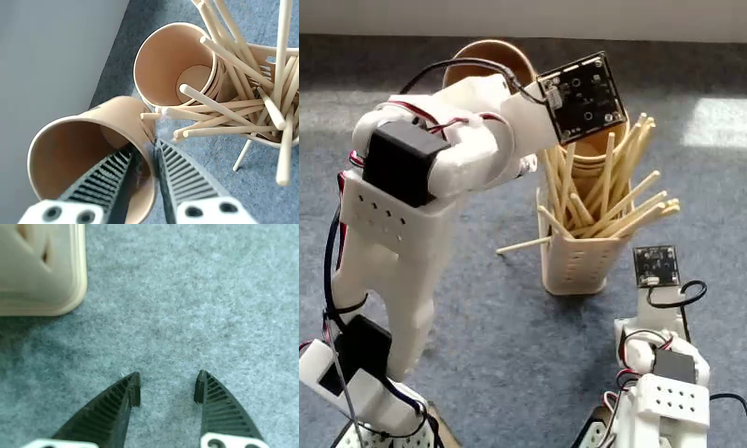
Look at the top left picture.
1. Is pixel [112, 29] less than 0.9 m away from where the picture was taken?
yes
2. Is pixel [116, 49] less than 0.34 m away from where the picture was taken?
no
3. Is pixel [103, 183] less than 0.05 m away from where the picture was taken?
no
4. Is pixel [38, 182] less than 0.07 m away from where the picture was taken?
no
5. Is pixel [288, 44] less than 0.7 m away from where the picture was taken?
yes
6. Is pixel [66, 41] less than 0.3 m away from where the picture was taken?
no
